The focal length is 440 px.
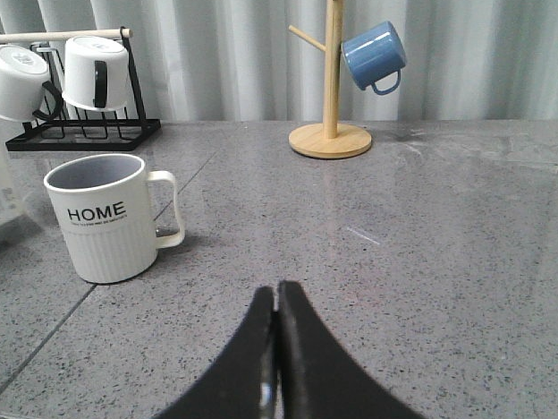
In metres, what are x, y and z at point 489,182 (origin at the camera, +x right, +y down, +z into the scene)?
(0.256, -0.033, 0.541)

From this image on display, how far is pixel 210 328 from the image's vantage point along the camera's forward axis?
34.1 cm

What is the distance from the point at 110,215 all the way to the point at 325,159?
1.139 ft

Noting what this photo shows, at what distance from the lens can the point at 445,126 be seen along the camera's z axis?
0.73 m

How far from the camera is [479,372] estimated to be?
0.29 m

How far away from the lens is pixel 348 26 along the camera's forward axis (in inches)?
29.31

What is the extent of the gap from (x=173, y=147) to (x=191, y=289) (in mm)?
385

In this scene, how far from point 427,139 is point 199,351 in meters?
0.51

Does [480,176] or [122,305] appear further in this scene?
[480,176]

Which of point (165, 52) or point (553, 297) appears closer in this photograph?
point (553, 297)

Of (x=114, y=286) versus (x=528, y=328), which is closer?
(x=528, y=328)

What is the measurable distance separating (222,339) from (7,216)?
265mm

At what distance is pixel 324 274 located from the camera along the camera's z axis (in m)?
0.39

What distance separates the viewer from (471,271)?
0.39 metres

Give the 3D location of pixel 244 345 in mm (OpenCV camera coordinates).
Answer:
(-6, 25, 84)

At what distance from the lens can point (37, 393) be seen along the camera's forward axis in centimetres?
29.5

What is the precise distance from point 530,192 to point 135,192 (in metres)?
0.43

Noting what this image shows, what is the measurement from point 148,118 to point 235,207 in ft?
1.39

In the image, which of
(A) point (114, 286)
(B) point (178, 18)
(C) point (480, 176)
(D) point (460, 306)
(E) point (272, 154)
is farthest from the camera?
(B) point (178, 18)

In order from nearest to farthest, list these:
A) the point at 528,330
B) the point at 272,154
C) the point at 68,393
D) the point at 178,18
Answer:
the point at 68,393
the point at 528,330
the point at 272,154
the point at 178,18

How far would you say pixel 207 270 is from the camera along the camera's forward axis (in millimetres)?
408

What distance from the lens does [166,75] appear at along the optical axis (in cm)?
81.9

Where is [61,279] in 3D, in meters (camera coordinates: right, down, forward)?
(-0.199, 0.064, 0.405)
